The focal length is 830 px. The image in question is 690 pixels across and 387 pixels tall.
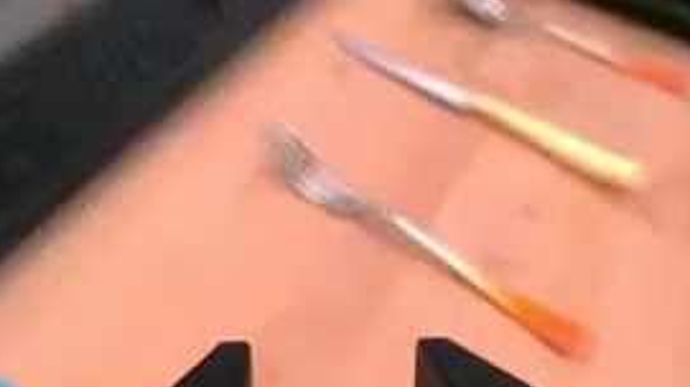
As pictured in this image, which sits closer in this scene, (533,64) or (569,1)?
(533,64)

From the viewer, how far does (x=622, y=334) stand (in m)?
0.437

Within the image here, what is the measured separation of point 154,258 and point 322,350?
96 millimetres

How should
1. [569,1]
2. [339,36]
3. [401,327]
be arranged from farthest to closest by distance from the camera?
[569,1] > [339,36] > [401,327]

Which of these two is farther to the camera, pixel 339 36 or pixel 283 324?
pixel 339 36

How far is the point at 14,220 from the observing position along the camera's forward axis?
0.391 metres

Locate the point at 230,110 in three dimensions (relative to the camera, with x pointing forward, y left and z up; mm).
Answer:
(504, 71, 51)

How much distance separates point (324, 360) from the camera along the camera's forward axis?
0.384 metres

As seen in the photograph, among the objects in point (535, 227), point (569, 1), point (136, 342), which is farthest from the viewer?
point (569, 1)

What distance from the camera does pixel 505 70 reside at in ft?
1.969

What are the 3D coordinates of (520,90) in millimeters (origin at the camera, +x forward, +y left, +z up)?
(585, -118, 70)

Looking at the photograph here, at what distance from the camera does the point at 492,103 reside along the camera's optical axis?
0.555 meters

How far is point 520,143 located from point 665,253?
10.9 centimetres

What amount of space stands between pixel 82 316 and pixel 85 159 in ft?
0.328

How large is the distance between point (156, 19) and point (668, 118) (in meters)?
0.386

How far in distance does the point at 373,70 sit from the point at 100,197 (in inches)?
8.67

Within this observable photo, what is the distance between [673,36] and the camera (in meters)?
0.683

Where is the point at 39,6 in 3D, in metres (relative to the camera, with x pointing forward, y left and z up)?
(2.329, 0.889, 0.545)

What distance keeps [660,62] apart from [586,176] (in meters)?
0.175

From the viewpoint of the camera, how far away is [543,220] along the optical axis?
490 mm

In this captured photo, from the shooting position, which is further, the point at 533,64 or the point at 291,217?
the point at 533,64

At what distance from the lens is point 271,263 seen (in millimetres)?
421

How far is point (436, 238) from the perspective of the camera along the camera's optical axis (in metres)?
0.460
